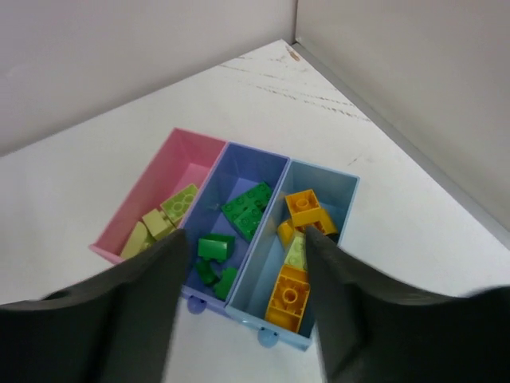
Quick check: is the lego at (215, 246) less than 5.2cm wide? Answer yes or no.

yes

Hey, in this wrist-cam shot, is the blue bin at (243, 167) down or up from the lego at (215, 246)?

up

